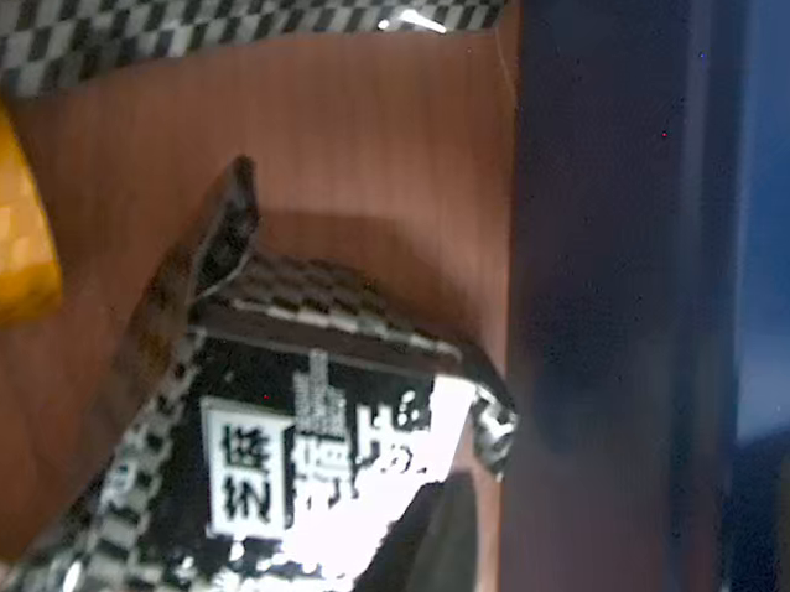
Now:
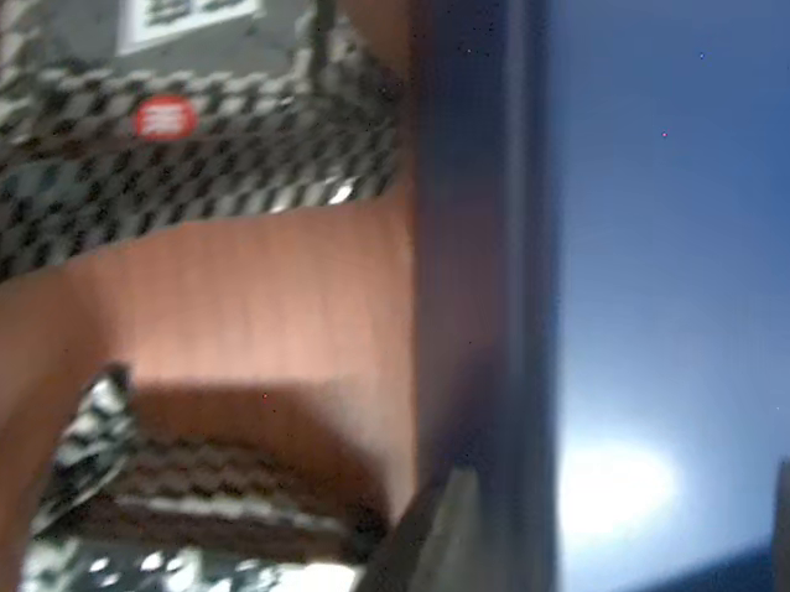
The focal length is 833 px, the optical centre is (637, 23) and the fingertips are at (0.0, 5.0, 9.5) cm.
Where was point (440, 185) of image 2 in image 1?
[571, 6]
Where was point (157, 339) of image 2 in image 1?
[268, 157]
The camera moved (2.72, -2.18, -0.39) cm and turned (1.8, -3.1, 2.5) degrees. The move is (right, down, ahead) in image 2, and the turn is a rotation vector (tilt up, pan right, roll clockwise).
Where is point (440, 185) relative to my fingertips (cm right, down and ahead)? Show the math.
Same point in image 1: (571, 6)
Lens distortion: small
Without the rotation = (571, 6) rotated by (-1.8, 3.1, -2.5) degrees = (616, 34)
Disparity in x = 616 - 440 = 176 px
Pixels from centre = 616 - 637 = -21 px
Depth = (focal length × move right - pixels from centre × move ahead) / disparity = (833 × 2.72 - (-21) × (-0.39)) / 176 = (2265.76 - 8.19) / 176 = 2257.57 / 176 = 12.8 cm
Right of the camera ≈ -3.0 cm
Down from the camera ≈ 2.3 cm
Offset = (right, down, depth) - fingertips = (-3.0, 2.3, 12.8) - (0.0, 5.0, 9.5) = (-3.0, -2.7, 3.3) cm
Would closing now pinch that exact spot? no
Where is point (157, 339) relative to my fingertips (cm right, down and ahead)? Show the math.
Same point in image 1: (268, 157)
Lens distortion: small
Without the rotation = (268, 157) rotated by (-1.8, 3.1, -2.5) degrees = (325, 196)
Disparity in x = 325 - 157 = 168 px
Pixels from centre = 325 - 637 = -312 px
Depth = (focal length × move right - pixels from centre × move ahead) / disparity = (833 × 2.72 - (-312) × (-0.39)) / 168 = (2265.76 - 121.68) / 168 = 2144.08 / 168 = 12.8 cm
Right of the camera ≈ -7.4 cm
Down from the camera ≈ 4.6 cm
Offset = (right, down, depth) - fingertips = (-7.4, 4.6, 12.8) - (0.0, 5.0, 9.5) = (-7.4, -0.4, 3.3) cm
Would closing now pinch that exact spot? no
